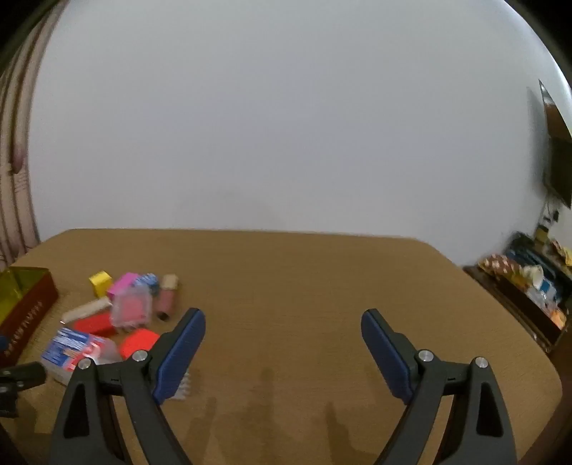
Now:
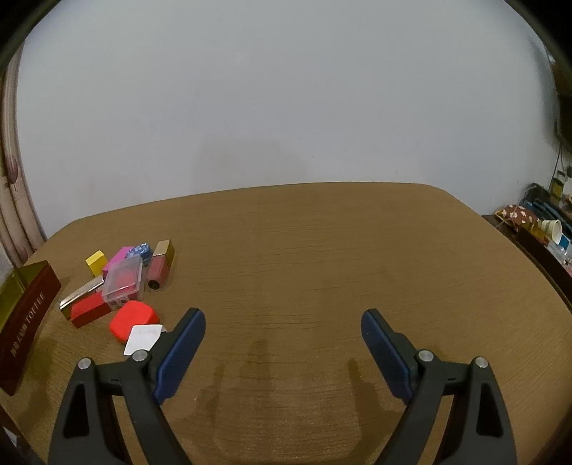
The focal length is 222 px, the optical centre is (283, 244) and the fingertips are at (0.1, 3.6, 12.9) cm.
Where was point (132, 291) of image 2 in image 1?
[141, 320]
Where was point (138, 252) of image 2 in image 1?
[146, 282]
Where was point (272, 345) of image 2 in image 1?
[268, 369]
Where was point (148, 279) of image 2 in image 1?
[157, 310]
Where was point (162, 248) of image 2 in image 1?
[170, 282]
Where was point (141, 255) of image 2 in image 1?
[149, 286]
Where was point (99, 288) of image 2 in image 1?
[105, 311]
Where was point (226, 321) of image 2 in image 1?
[226, 344]
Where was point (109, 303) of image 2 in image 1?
[117, 327]
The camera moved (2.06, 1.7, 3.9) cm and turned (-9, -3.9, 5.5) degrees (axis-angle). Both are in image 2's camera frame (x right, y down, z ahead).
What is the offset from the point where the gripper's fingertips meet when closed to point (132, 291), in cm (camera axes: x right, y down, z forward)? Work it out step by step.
Match in image 1: (141, 320)
Lens distortion: too large to triangulate
Depth by eye ≈ 19.8 cm
Right of the camera ≈ -16.4 cm
Down from the camera ≈ 5.1 cm
From the fingertips = (right, down, depth) - fingertips = (-16.4, 5.1, 19.8) - (0.1, 3.6, 12.9) = (-16.5, 1.5, 6.9) cm
Is that point where the fingertips would close? no
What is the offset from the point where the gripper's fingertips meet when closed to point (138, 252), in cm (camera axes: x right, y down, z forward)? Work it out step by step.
Match in image 1: (146, 282)
Lens distortion: too large to triangulate
Depth by eye ≈ 25.7 cm
Right of the camera ≈ -19.8 cm
Down from the camera ≈ 1.1 cm
From the fingertips = (right, down, depth) - fingertips = (-19.8, 1.1, 25.7) - (0.1, 3.6, 12.9) = (-19.9, -2.5, 12.8) cm
Is that point where the fingertips would close? no
